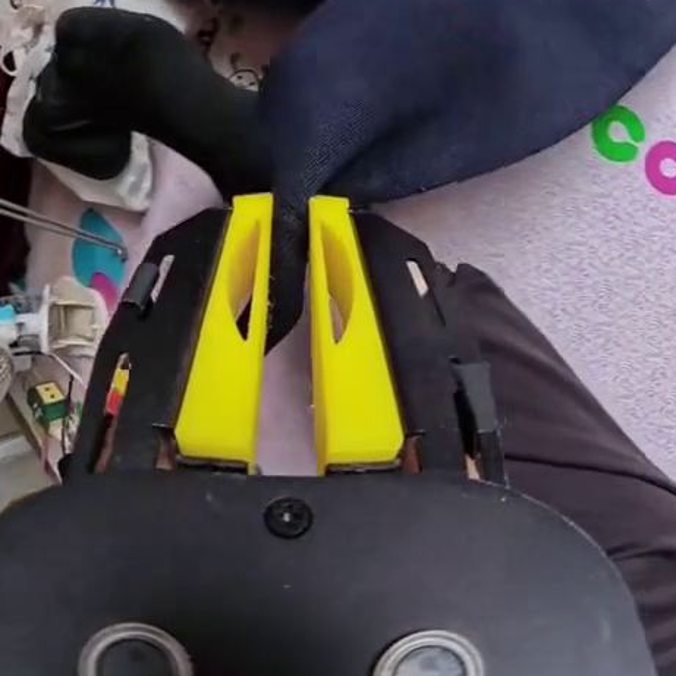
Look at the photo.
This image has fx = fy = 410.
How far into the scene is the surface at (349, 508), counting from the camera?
About 59 mm
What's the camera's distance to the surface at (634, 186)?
About 285 mm
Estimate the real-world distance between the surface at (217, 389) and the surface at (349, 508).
About 32 mm
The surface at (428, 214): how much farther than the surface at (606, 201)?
About 74 mm
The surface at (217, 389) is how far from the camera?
About 75 mm
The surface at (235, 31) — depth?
About 388 mm
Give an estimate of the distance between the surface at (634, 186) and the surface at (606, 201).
About 28 mm
